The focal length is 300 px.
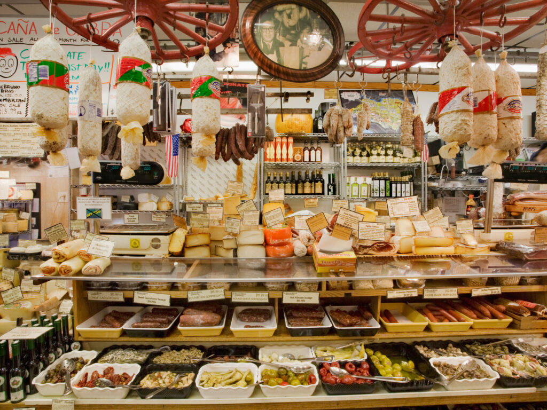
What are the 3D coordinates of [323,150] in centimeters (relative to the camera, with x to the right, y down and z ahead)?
(105, -114, 635)

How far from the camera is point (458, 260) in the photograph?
2545mm

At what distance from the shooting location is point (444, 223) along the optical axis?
2.84 m

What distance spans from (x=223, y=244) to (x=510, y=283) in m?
2.40

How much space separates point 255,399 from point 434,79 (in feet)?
23.0

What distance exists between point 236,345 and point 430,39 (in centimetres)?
252

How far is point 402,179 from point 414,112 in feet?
8.11

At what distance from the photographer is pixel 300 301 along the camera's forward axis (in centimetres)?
227

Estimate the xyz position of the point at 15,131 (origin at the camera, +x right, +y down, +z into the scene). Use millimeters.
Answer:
(-3921, -1117, 4605)

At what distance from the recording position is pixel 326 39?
188 cm

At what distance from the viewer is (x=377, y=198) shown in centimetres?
587

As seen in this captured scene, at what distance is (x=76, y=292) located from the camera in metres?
2.26

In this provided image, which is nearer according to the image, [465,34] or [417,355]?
[417,355]

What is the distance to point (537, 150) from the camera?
659 cm

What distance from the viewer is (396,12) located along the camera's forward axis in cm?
452

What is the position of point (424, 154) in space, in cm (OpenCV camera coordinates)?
(271, -91, 543)

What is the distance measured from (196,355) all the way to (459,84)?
7.87 feet

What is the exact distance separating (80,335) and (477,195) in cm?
721

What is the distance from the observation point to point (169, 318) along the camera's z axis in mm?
2391

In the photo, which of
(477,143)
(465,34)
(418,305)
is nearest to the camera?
(477,143)

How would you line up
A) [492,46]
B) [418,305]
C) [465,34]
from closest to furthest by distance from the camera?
[492,46] → [418,305] → [465,34]

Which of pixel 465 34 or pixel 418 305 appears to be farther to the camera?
pixel 465 34
